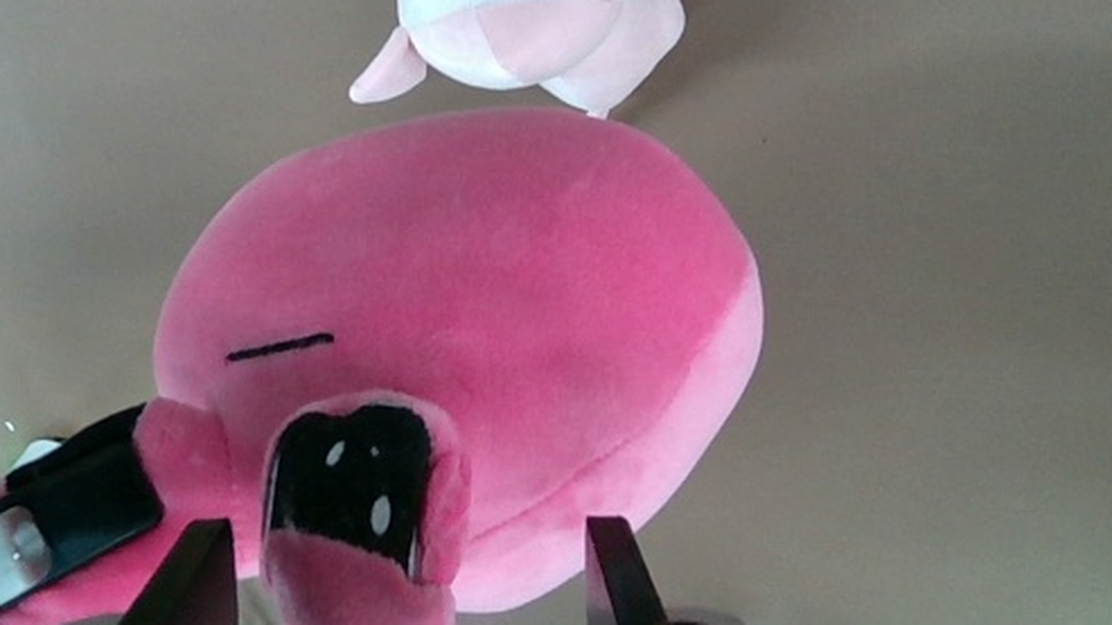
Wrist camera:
<question>need width of the dark eye at (352,497)
A. 1.9 cm B. 1.1 cm C. 3.1 cm</question>
<answer>C.</answer>
<question>Need depth of the dark eye at (352,497) from the camera.
A. 9.3 cm B. 16.2 cm</question>
<answer>B.</answer>
<question>What is the distance between the camera and the toy at (528,276)?
A. 4.9 cm B. 18.8 cm C. 36.7 cm D. 9.6 cm</question>
<answer>B.</answer>
